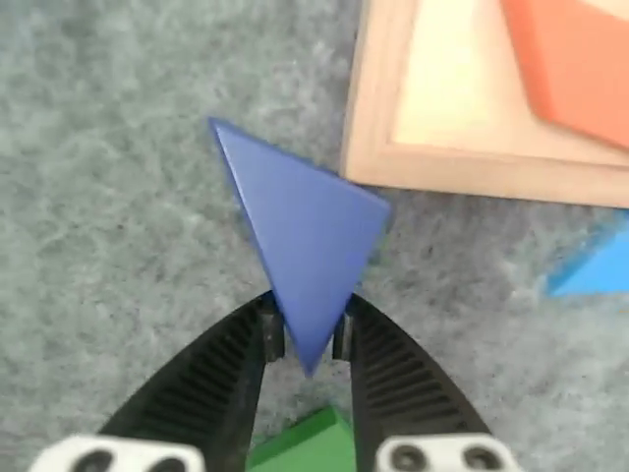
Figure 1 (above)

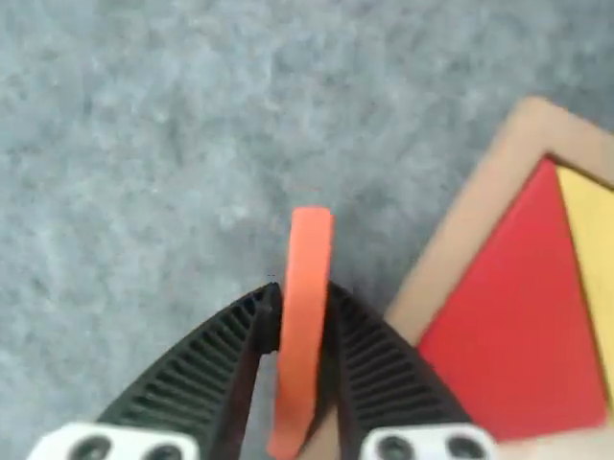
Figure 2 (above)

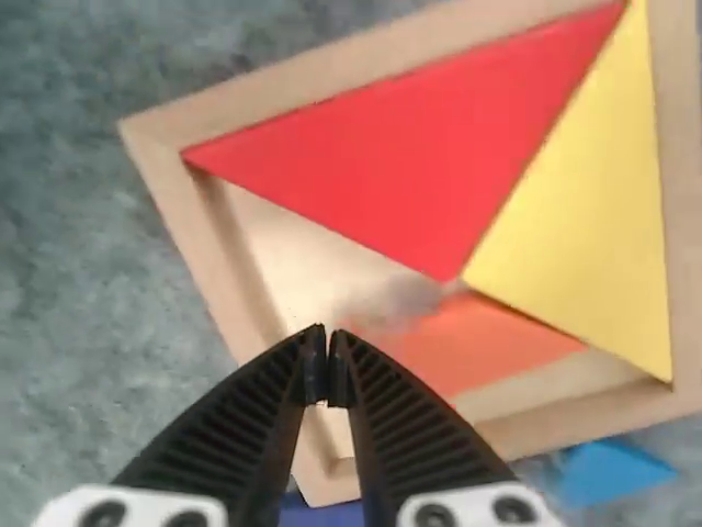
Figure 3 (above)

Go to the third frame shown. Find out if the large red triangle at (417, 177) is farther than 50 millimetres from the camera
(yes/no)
yes
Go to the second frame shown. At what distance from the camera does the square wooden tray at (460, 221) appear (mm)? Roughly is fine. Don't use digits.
one hundred six millimetres
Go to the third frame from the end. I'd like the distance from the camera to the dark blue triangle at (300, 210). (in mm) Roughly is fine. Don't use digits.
one hundred eleven millimetres
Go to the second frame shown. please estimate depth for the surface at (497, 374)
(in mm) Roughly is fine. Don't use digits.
one hundred nine millimetres
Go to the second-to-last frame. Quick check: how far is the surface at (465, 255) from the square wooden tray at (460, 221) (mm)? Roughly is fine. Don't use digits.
eight millimetres
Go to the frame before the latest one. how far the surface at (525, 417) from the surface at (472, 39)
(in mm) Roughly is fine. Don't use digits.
ninety-four millimetres
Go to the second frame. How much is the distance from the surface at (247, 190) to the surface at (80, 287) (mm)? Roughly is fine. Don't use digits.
sixty millimetres
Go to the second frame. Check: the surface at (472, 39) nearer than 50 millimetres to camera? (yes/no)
no
